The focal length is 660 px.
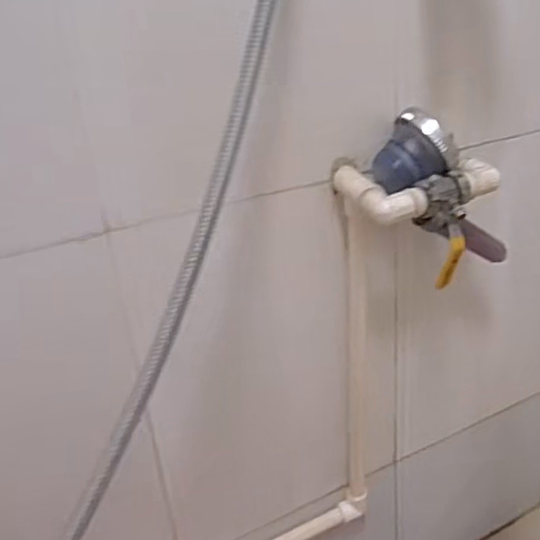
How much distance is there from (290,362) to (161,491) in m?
0.196

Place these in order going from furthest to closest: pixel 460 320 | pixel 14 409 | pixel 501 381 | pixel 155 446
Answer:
pixel 501 381
pixel 460 320
pixel 155 446
pixel 14 409

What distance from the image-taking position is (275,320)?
30.56 inches

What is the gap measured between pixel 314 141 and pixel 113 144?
0.194 meters

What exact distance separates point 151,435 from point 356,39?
18.10 inches

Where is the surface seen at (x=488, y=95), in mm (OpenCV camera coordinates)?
(246, -198, 708)

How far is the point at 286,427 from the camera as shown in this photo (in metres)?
0.867

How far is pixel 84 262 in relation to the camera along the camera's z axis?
0.630 metres

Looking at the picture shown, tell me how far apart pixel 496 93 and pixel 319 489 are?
56.2 cm

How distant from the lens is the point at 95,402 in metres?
0.670

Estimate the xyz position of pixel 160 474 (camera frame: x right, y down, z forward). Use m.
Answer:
(-0.111, 0.220, 0.777)

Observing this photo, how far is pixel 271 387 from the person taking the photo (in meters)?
0.824

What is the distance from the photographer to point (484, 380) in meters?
0.978

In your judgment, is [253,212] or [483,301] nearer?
[253,212]

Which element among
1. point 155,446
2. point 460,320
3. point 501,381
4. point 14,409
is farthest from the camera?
point 501,381

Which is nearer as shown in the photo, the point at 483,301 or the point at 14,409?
the point at 14,409

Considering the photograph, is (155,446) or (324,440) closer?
(155,446)

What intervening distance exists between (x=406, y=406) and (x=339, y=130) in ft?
1.374

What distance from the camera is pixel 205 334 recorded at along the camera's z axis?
0.733 m

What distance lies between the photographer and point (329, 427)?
89.4 cm

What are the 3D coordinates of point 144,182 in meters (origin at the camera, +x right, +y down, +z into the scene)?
(-0.106, -0.079, 0.615)

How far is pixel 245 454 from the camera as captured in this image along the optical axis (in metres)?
0.849

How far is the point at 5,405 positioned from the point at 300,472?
1.285 ft
